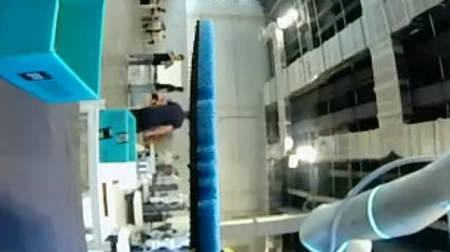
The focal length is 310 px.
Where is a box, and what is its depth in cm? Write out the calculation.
Location: (117, 123)
Opposite edges: (118, 109), (118, 161)
Size in pixels = 161 − 109 = 52 px
Physical size ≈ 27.4 cm
Depth = focal length × physical size ÷ size in pixels = 310 × 27.4 ÷ 52 = 163.3 cm
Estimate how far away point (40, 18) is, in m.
0.390
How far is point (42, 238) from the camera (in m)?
0.619
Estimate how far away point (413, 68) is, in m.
4.393
